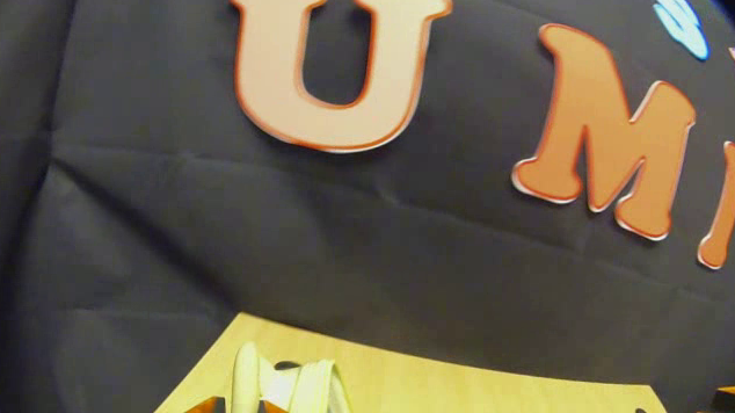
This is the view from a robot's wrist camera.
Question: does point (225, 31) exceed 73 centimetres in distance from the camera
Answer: No.

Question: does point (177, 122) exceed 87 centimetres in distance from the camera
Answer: No.

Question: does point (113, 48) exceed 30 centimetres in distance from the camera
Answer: Yes.

